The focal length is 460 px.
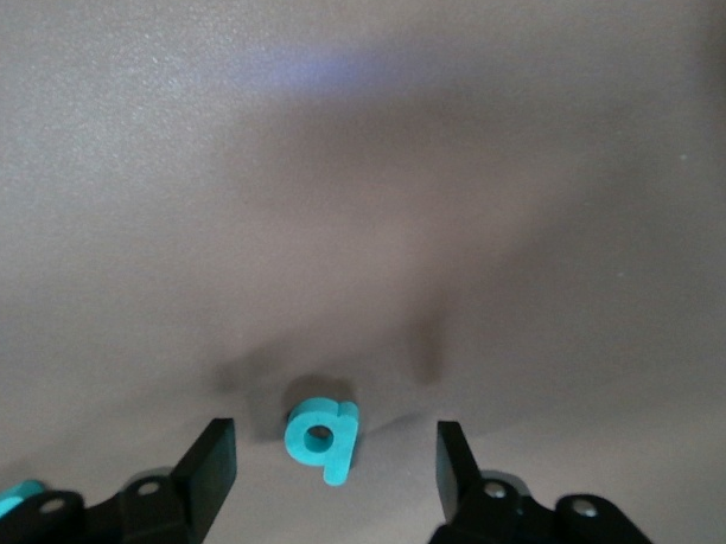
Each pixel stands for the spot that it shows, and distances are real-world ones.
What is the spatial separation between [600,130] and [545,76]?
0.02 metres

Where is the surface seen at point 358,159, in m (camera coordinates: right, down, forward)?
(-0.001, -0.033, 0.134)

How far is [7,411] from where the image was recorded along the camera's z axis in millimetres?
162

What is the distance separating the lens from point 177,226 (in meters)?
0.14

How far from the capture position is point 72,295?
147mm

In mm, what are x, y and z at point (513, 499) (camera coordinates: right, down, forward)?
(35, 53, 106)

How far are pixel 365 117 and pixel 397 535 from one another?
162mm

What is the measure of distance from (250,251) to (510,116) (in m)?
0.09

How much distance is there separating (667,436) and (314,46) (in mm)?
184

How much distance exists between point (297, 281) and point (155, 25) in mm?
80

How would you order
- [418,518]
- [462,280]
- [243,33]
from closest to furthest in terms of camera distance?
[243,33]
[462,280]
[418,518]

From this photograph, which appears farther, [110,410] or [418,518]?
[418,518]

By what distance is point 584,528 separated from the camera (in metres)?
0.10

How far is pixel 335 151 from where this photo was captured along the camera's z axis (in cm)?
13.3

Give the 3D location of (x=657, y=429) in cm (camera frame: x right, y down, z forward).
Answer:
(11.1, 5.9, 16.9)

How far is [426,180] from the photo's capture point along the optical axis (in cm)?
13.6

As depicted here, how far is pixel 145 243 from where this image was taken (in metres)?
0.14

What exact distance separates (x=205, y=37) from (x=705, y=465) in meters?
0.23

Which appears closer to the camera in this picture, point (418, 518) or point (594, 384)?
point (594, 384)

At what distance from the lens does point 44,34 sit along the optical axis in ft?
0.40

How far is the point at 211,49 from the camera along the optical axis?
12.3cm

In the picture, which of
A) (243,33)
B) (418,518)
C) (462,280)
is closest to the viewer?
(243,33)

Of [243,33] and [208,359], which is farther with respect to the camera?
[208,359]
